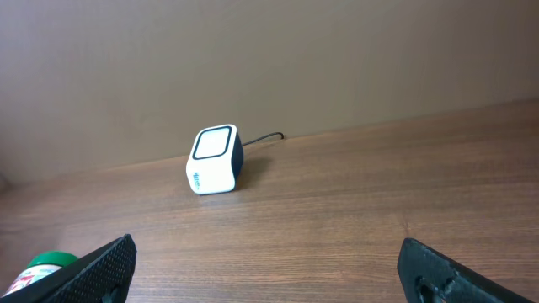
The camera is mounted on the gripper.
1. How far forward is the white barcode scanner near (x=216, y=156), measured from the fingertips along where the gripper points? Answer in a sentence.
In the pointing direction, the distance still to close between the jaws and the white barcode scanner near (x=216, y=156) is 37.0 centimetres.
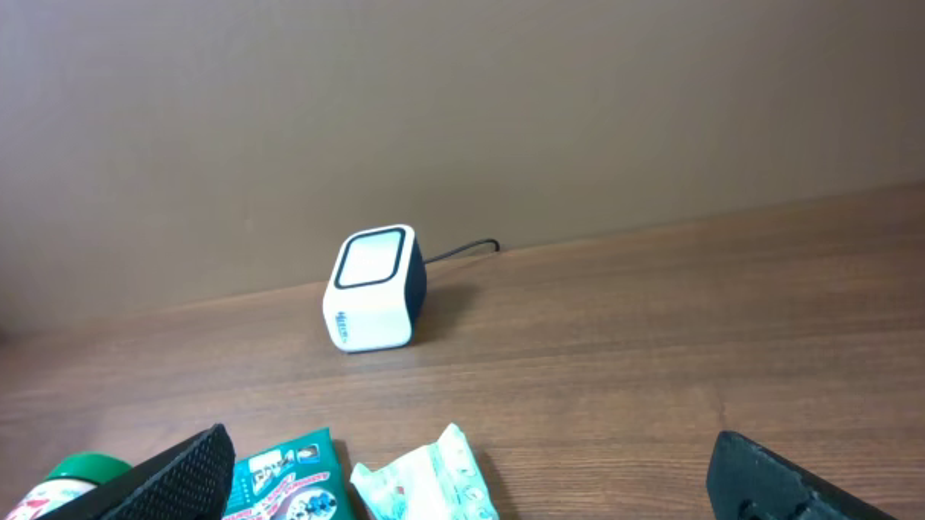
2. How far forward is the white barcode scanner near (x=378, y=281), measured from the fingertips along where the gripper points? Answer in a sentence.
In the pointing direction, the distance still to close between the jaws and the white barcode scanner near (x=378, y=281) is 37.3 centimetres.
